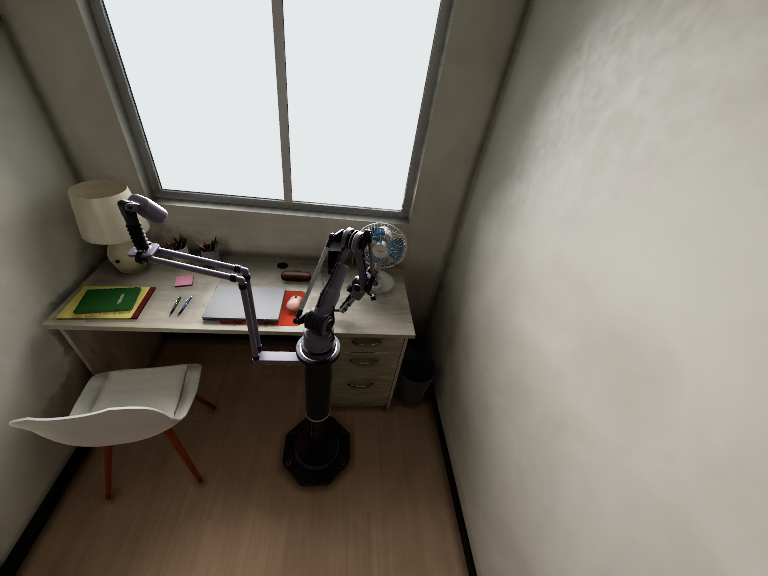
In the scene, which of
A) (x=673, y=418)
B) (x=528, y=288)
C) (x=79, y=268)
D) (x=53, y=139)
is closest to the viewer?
(x=673, y=418)

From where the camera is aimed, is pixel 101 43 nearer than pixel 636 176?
No

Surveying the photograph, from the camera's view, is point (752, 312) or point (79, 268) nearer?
point (752, 312)

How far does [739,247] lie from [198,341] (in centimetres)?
258.1

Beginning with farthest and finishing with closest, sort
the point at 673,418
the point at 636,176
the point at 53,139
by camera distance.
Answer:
1. the point at 53,139
2. the point at 636,176
3. the point at 673,418

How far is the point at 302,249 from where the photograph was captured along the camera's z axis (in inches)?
73.06

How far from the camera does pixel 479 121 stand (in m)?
1.489

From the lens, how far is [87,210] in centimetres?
132.0

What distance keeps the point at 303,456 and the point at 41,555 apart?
108.0cm

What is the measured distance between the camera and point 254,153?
1.582m

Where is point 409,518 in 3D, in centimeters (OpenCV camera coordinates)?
(12.8, 115.6, 159.3)

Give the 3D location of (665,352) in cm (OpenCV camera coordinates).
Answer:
(58.7, 13.4, 66.2)

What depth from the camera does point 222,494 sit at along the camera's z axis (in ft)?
5.121

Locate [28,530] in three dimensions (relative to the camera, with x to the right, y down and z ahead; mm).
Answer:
(-1471, 1003, 1314)

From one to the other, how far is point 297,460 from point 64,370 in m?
1.172

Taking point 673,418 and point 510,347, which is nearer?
point 673,418

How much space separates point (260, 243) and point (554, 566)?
6.028 ft

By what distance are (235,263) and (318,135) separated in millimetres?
823

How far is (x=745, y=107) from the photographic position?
55.1 cm

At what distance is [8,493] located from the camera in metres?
1.240

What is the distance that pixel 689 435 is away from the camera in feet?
2.003

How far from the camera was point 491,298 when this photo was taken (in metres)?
1.402

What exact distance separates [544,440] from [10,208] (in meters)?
2.079
